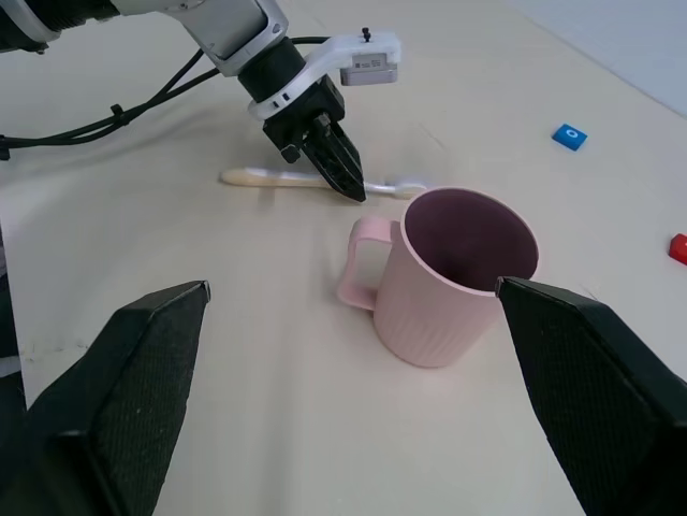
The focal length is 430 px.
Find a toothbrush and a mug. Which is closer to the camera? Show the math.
Toothbrush: at (249, 176), depth: about 37.0 cm
Mug: at (456, 239), depth: about 26.5 cm
Compare the depths: 26.5 < 37.0
Answer: mug
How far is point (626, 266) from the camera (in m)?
0.370
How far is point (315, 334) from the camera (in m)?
0.289
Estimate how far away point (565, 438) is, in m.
0.075
